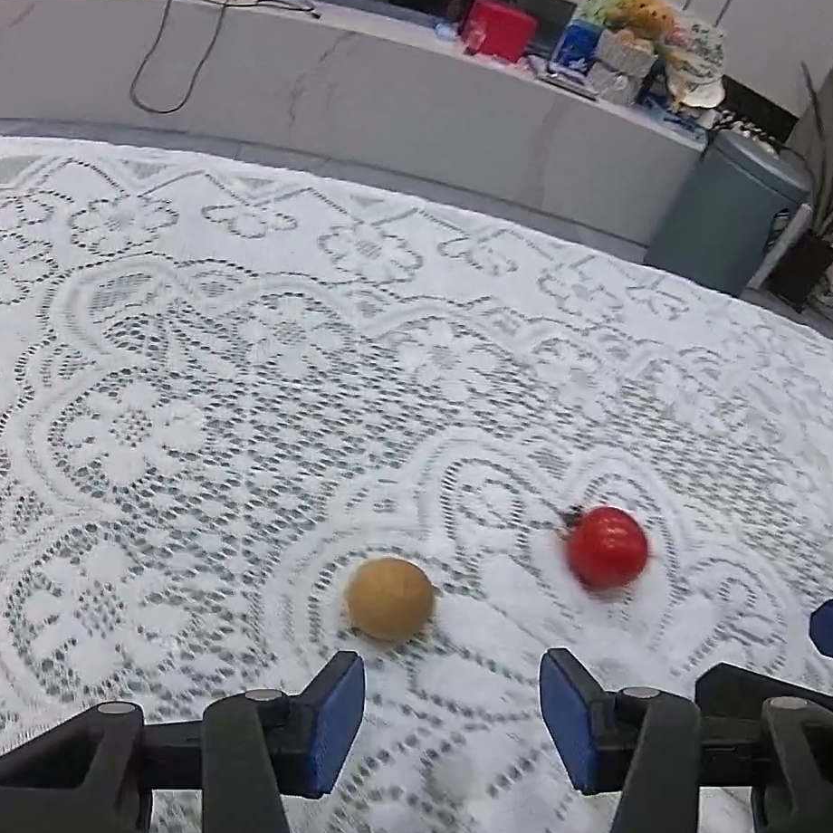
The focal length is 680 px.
Operator: Relative to where the small round yellow-brown fruit at (390, 597) is, is the grey bin at (712, 237) farther from the lens or closer to it?
(A) closer
(B) farther
Robot: (B) farther
Operator: Would getting the grey bin at (712, 237) to the red cherry tomato at (607, 548) involve moving it closer to the camera or farther from the camera?
(A) farther
(B) closer
Robot: (B) closer
Operator: Is the red cherry tomato at (607, 548) less wide than 1 cm?
(A) No
(B) Yes
Robot: (A) No
Operator: On the screen, which way vertically is the red cherry tomato at (607, 548) from the grey bin at (712, 237)? Up or down?
(A) up
(B) down
Robot: (B) down
Operator: I'm curious, is the small round yellow-brown fruit at (390, 597) wider than 5.3 cm?
(A) No
(B) Yes
Robot: (A) No
Operator: Image-space vertical direction of the small round yellow-brown fruit at (390, 597) relative to the grey bin at (712, 237): up or down?
(A) up
(B) down
Robot: (B) down
Operator: Imagine someone sliding the small round yellow-brown fruit at (390, 597) over to the red cherry tomato at (607, 548). Right or left, in the image?
(A) right
(B) left
Robot: (A) right
Operator: Which horizontal direction does the grey bin at (712, 237) take toward the small round yellow-brown fruit at (390, 597) in this image, right or left?
(A) left
(B) right
Robot: (A) left
